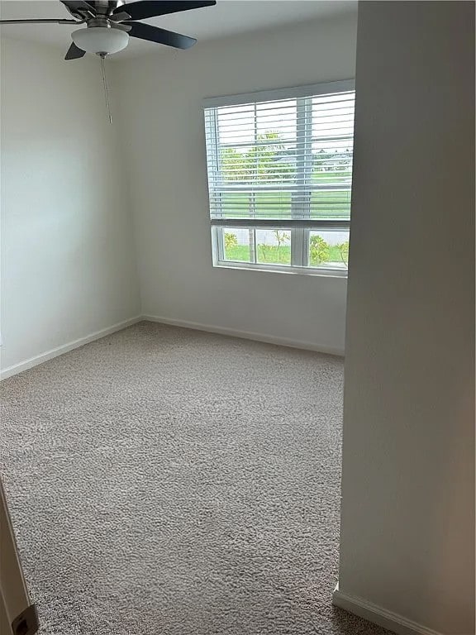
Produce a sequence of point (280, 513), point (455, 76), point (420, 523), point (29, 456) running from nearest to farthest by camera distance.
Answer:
point (455, 76) < point (420, 523) < point (280, 513) < point (29, 456)

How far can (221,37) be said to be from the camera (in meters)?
3.51

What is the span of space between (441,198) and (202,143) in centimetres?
311

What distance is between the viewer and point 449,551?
1.36 m

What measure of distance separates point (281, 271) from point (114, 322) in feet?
5.46

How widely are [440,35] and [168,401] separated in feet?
8.36

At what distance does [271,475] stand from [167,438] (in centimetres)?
66

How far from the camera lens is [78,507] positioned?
2.19 meters

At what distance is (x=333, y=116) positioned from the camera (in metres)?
3.36

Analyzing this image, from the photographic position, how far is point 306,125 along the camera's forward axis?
347 centimetres

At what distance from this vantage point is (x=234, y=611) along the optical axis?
65.5 inches

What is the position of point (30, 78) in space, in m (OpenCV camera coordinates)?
(-1.49, -1.71, 3.43)

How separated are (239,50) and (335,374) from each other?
8.12 ft

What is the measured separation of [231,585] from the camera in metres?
1.76

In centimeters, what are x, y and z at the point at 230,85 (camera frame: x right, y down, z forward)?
(-5, -177, 365)

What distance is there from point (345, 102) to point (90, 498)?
2927 mm

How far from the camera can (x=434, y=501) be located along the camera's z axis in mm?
1349

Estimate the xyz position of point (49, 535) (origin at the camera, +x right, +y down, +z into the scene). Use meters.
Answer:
(-0.80, 0.92, 2.02)

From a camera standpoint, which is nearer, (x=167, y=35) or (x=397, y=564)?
(x=397, y=564)

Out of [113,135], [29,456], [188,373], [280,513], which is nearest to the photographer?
[280,513]

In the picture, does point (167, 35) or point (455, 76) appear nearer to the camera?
point (455, 76)

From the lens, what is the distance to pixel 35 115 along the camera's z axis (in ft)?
11.5
